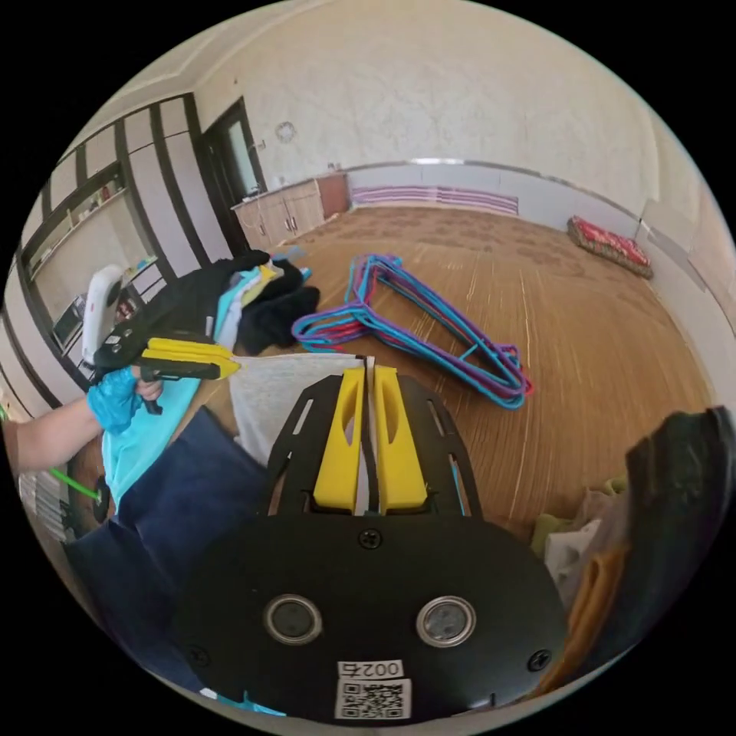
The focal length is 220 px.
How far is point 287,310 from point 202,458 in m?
0.330

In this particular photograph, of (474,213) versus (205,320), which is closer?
(205,320)

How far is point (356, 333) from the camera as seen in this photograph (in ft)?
1.366

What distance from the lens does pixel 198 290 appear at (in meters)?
0.483

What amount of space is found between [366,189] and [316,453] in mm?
2191

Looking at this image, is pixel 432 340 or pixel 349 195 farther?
pixel 349 195

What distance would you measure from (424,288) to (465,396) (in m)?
0.227

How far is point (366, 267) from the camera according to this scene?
1.622 ft

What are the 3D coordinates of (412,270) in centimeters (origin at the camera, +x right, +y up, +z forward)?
(14.2, 31.6, 60.6)

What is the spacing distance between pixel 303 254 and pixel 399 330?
816mm

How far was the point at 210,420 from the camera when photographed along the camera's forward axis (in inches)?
12.90

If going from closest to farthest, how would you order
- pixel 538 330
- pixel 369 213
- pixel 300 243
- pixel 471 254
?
pixel 538 330, pixel 471 254, pixel 300 243, pixel 369 213

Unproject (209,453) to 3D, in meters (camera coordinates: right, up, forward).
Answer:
(-0.257, -0.130, 0.286)

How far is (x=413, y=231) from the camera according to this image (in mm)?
922

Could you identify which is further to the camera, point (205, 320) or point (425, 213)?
point (425, 213)

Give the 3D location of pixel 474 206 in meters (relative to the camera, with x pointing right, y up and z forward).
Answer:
(0.805, 1.246, 1.203)

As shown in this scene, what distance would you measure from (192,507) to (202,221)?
371.1 cm

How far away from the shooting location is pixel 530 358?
0.343 meters

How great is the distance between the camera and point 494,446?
261 mm

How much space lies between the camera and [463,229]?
0.894 m

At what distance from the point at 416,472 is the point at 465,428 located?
25.5 cm

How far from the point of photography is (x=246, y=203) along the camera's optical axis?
158.4 centimetres

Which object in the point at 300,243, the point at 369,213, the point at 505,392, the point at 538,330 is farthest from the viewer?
the point at 369,213
